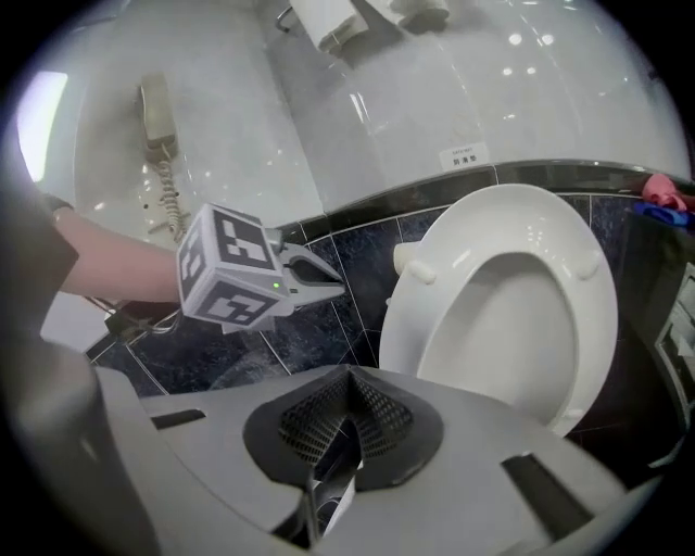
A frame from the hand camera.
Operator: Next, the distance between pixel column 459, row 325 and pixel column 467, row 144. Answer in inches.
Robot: 13.4 in
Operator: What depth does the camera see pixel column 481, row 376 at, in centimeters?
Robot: 18.6 cm
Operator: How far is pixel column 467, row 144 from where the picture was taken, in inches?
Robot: 8.8 in
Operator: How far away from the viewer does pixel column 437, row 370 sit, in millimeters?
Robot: 204 mm
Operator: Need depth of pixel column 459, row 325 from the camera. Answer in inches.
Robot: 7.0 in
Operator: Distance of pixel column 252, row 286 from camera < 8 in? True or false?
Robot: true
